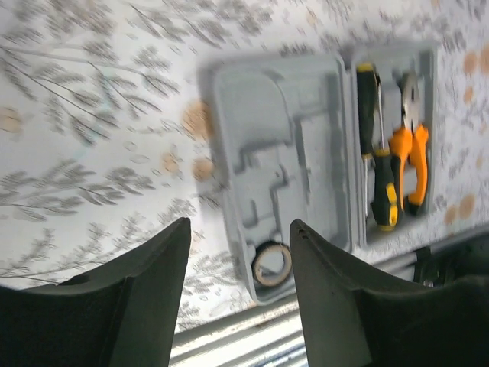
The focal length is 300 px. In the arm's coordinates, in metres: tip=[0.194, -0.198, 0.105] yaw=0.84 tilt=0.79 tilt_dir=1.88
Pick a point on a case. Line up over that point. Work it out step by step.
Case: at (282, 145)
Going straight down, the gripper lands at: (184, 187)
Error right in the image ~ 0.080 m
Error up in the image ~ 0.031 m
Image right, in the arm's axes = (cos(yaw), sin(yaw)) = (cos(0.84), sin(0.84)) = (0.667, 0.745)
Image up, in the arm's axes = (-sin(yaw), cos(yaw)) = (-0.745, 0.667)
Move = error right * image right + error up * image up = 0.080 * (0.667, 0.745) + 0.031 * (-0.745, 0.667) = (0.030, 0.080) m
New position = tip + move = (0.194, -0.198) + (0.030, 0.080) = (0.224, -0.118) m
Length of the move = sqrt(0.030**2 + 0.080**2) = 0.085 m
Lined up already (within 0.02 m)? 0.085 >= 0.02, so no
